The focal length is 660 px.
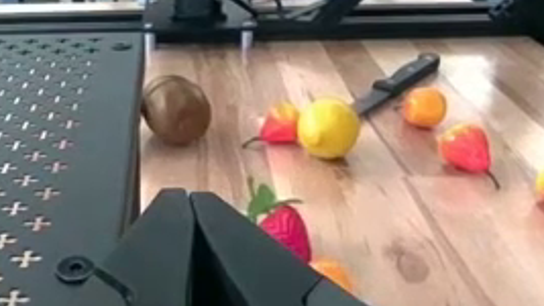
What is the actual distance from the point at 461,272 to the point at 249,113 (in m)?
0.24

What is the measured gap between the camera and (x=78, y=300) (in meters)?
0.07

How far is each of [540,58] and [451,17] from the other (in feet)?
0.38

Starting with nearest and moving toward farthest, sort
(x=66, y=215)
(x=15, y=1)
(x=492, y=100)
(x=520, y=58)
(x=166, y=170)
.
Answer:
(x=66, y=215)
(x=166, y=170)
(x=492, y=100)
(x=520, y=58)
(x=15, y=1)

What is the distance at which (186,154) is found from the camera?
50.8cm

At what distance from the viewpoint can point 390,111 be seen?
60.0 centimetres

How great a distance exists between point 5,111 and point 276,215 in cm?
19.1

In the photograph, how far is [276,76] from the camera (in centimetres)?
66.2

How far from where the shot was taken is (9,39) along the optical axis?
0.31 meters

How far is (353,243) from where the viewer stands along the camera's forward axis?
41.9cm

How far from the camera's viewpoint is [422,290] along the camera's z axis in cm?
38.5

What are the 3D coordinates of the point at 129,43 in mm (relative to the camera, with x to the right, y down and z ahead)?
(-69, -53, 312)

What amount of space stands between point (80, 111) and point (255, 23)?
1.741 ft

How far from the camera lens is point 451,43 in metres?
0.77

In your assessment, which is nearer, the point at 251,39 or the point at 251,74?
the point at 251,74

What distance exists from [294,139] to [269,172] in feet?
0.17

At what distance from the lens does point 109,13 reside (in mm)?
807

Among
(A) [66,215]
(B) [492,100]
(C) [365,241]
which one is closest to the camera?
(A) [66,215]

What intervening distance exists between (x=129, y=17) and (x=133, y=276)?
76.7 cm

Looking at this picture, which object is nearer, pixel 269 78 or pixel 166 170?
pixel 166 170

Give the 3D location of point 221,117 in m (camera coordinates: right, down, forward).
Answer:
(-0.045, -0.031, 0.570)

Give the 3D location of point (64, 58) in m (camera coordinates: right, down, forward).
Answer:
(-0.094, -0.043, 0.289)
